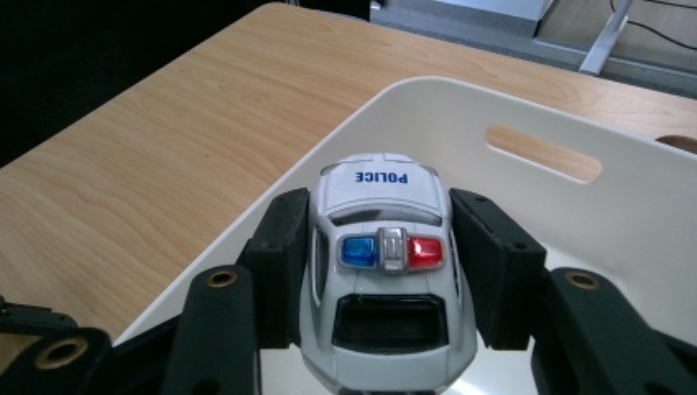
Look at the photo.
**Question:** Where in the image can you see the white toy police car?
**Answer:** (383, 272)

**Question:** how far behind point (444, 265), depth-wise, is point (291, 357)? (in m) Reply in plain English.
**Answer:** Point (291, 357) is 0.140 m farther back.

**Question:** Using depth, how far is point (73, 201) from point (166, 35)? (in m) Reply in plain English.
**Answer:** I'd say 1.026 m.

